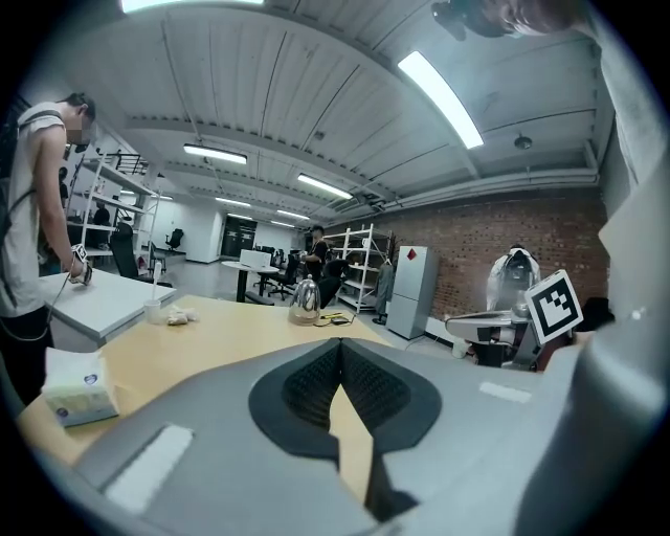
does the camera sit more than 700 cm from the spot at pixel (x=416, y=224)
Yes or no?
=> no
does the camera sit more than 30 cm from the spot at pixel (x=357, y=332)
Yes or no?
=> yes
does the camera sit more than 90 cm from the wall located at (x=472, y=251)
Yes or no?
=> yes
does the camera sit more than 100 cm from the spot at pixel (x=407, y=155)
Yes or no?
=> yes
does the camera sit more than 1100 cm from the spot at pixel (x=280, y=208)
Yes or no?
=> no
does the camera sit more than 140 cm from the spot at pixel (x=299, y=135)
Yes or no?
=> yes
